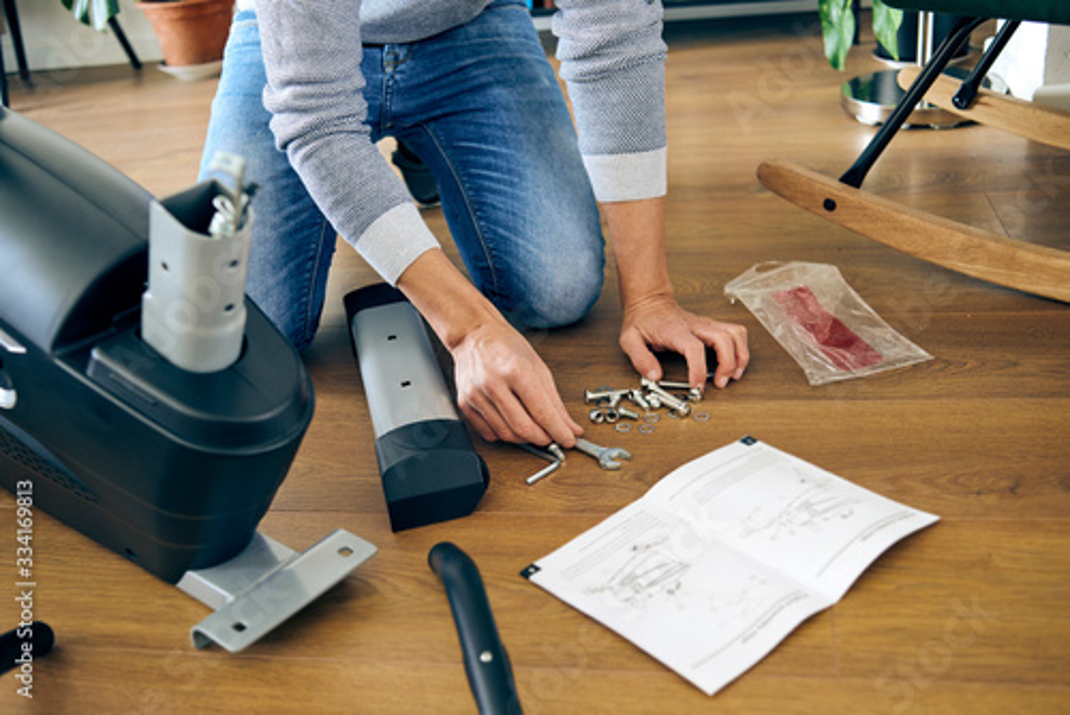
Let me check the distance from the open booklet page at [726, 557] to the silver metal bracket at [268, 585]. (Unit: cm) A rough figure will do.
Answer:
Estimated: 35 centimeters.
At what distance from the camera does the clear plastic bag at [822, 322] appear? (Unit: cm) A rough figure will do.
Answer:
Around 154 centimeters.
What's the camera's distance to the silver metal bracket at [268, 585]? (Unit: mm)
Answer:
Depth: 1180 millimeters.
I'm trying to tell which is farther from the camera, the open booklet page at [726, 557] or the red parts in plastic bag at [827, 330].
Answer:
The red parts in plastic bag is deeper.
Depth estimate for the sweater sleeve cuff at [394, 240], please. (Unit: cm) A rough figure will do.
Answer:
I'd estimate 135 centimeters.
